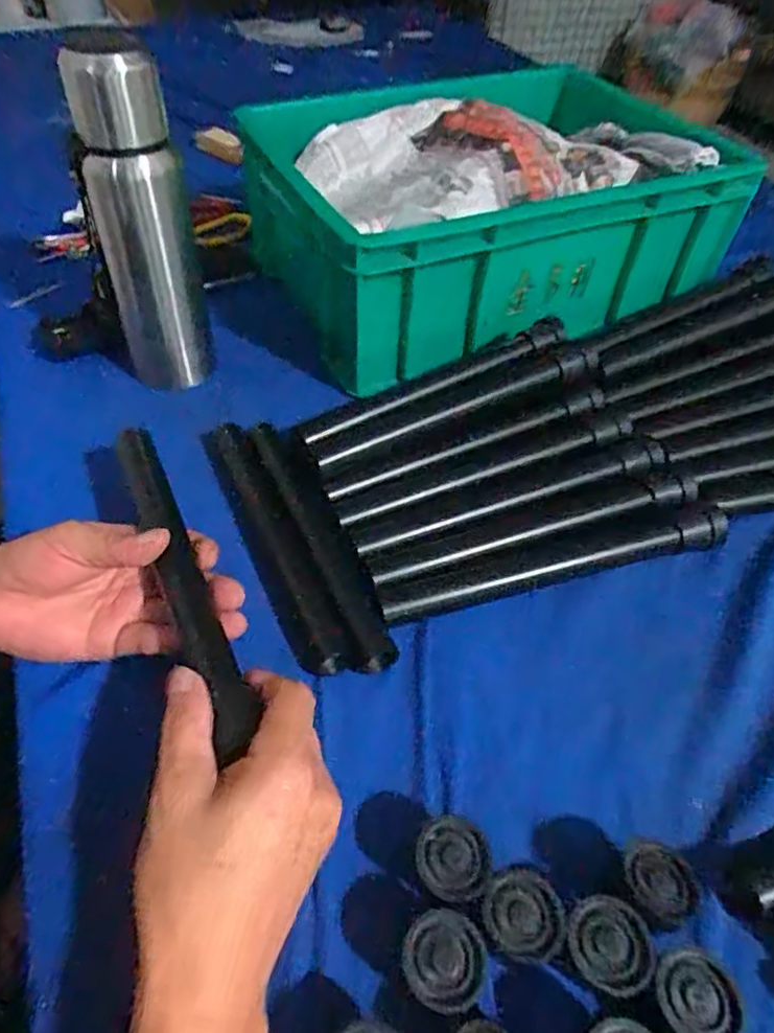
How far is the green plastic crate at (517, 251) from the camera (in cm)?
62.0
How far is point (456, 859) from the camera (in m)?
0.291
